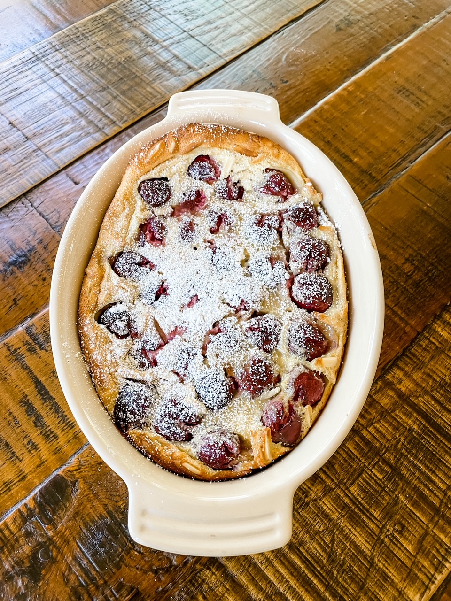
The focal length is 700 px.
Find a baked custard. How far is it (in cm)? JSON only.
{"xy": [215, 304], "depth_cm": 41.3}
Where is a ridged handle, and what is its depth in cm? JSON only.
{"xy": [209, 522], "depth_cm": 37.0}
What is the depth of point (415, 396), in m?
0.43
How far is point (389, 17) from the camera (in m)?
0.54
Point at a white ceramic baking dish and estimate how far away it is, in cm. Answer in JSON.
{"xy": [274, 486], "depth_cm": 37.5}
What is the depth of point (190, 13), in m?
0.54
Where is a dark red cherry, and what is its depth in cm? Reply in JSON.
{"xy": [134, 405], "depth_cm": 39.4}
